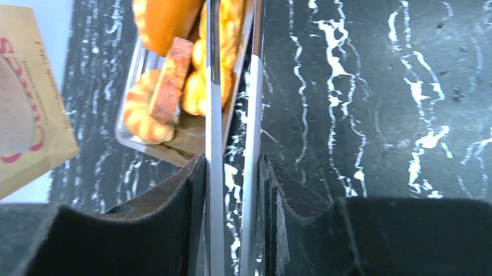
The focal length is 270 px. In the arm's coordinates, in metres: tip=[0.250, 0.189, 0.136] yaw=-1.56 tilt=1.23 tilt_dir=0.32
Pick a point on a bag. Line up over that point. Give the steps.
Bag: pixel (30, 143)
Spot straight below the gripper: (324, 172)
Offset right in the image: about -0.285 m
Offset up in the image: about 0.040 m
Image right, in the arm's axes = (cos(yaw), sin(yaw)) = (cos(-1.56), sin(-1.56)) = (0.011, -1.000)
Image up, in the arm's axes = (-sin(yaw), cos(yaw)) = (1.000, 0.011)
Move = offset right * image right + offset up * image up = -0.285 * (0.011, -1.000) + 0.040 * (1.000, 0.011) = (0.037, 0.285) m
Target = tip + move = (0.250, 0.189) + (0.037, 0.285) = (0.287, 0.474) m
Length of the move = sqrt(0.037^2 + 0.285^2) = 0.287 m
Lined up already (within 0.02 m)? 0.287 >= 0.02, so no
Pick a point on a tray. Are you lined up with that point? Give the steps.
Tray: pixel (147, 62)
Spot straight below the gripper: (324, 172)
Offset right in the image: about -0.288 m
Offset up in the image: about 0.197 m
Image right, in the arm's axes = (cos(yaw), sin(yaw)) = (cos(-1.56), sin(-1.56)) = (0.011, -1.000)
Image up, in the arm's axes = (-sin(yaw), cos(yaw)) = (1.000, 0.011)
Move = offset right * image right + offset up * image up = -0.288 * (0.011, -1.000) + 0.197 * (1.000, 0.011) = (0.194, 0.290) m
Target = tip + move = (0.250, 0.189) + (0.194, 0.290) = (0.444, 0.479) m
Length of the move = sqrt(0.194^2 + 0.290^2) = 0.349 m
Lined up (within 0.02 m)? 0.349 >= 0.02, so no
